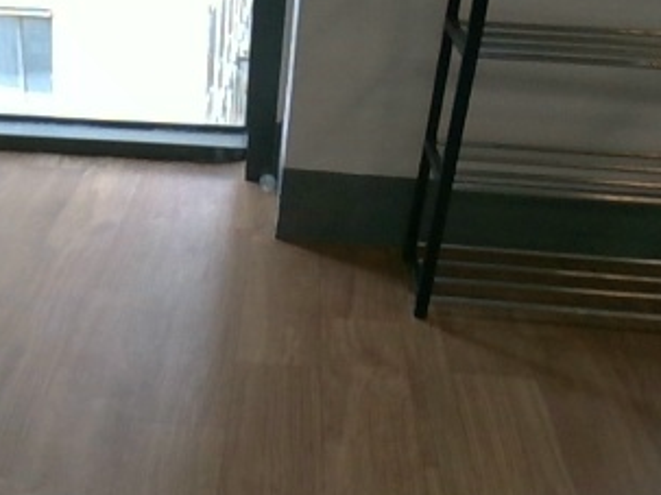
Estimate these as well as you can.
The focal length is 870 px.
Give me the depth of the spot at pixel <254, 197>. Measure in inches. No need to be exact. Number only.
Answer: 60
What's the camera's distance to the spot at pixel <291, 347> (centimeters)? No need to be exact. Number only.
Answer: 108
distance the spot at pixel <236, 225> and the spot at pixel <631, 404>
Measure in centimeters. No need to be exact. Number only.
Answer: 66
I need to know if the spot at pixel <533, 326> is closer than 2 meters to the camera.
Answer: Yes
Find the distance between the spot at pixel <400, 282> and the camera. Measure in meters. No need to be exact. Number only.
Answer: 1.27
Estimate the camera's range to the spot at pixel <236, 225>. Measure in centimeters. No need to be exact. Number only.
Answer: 142
